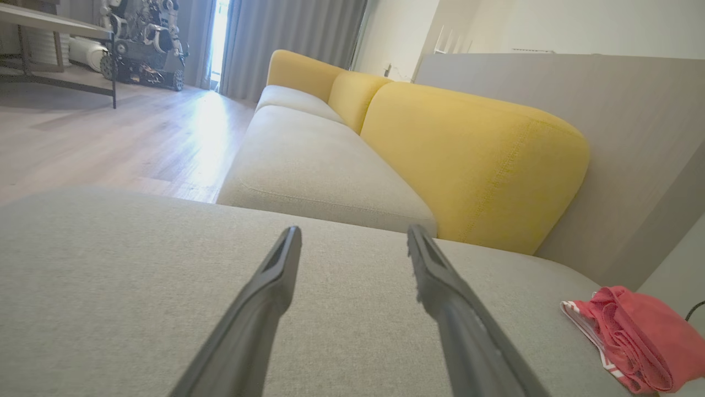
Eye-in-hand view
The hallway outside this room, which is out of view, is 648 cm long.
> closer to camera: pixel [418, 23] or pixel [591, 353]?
Pixel [591, 353]
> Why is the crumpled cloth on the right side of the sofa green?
It isn't green; it's red.
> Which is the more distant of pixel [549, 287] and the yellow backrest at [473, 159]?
The yellow backrest at [473, 159]
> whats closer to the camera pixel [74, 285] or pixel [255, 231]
Pixel [74, 285]
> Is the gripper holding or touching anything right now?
No, there is nothing between its fingers and it doesn't appear to be holding anything.
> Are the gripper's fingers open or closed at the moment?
The gripper is open, with a wide gap between its two fingers.
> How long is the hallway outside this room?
The hallway is 648 cm long.
